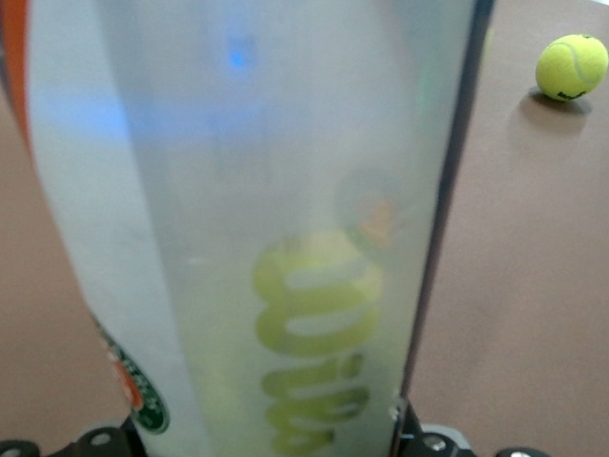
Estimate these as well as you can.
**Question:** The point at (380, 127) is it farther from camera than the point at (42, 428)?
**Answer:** no

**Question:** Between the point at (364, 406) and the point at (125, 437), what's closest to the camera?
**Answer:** the point at (364, 406)

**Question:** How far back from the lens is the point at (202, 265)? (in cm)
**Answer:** 7.0cm

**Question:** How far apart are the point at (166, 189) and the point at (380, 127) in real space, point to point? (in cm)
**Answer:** 3.1cm

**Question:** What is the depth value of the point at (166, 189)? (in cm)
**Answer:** 6.3cm

